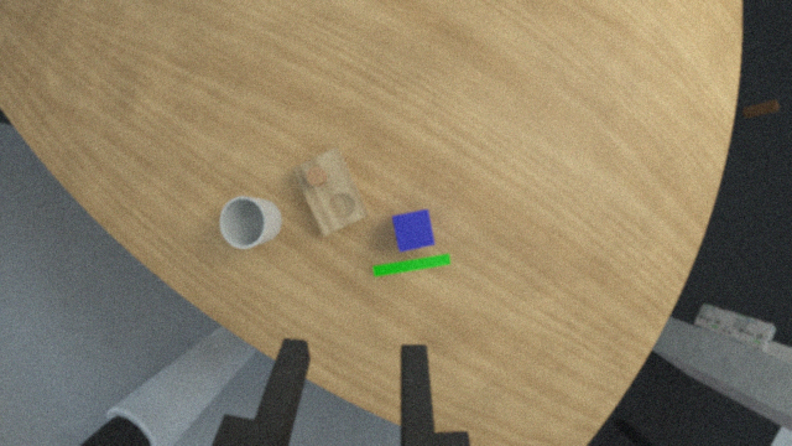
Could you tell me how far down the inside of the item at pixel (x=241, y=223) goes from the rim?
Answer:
3.6cm
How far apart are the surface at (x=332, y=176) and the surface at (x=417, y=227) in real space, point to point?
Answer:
8.2cm
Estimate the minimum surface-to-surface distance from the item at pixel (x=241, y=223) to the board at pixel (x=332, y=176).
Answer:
3.0cm
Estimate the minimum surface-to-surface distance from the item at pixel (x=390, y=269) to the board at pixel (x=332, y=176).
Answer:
4.1cm
